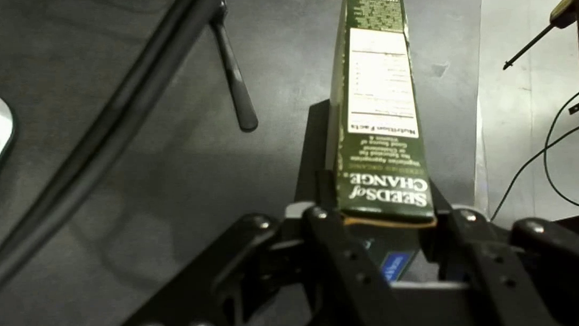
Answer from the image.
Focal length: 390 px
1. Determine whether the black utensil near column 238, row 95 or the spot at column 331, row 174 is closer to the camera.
spot at column 331, row 174
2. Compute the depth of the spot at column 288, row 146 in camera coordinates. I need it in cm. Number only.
31.7
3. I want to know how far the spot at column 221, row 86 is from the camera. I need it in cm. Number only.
33.1
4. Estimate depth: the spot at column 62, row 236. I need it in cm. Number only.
29.0
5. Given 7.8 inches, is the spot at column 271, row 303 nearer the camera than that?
No
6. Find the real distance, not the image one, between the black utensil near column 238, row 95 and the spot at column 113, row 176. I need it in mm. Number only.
116
